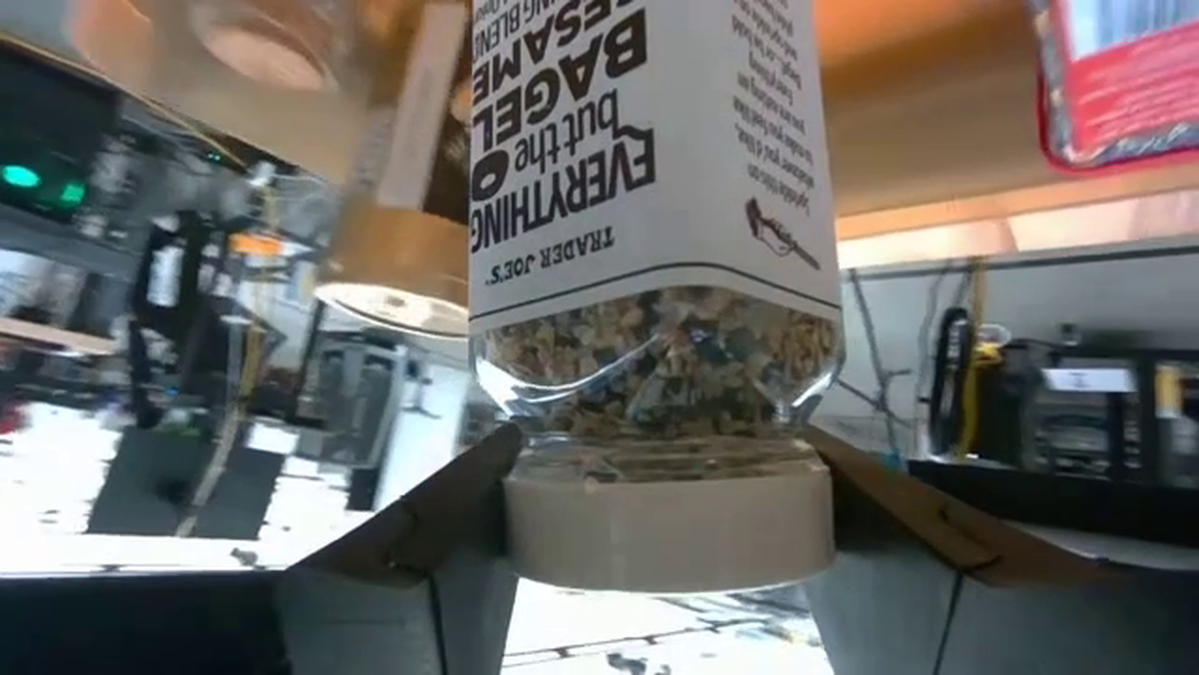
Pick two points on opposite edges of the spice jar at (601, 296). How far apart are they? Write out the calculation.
Real span: about 5.5 cm
Edge pixels: (471, 296), (838, 296)
Span in pixels = 838 - 471 = 367 px
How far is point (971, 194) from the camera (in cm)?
18.6
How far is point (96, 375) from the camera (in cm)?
252.2
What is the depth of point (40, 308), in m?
2.276
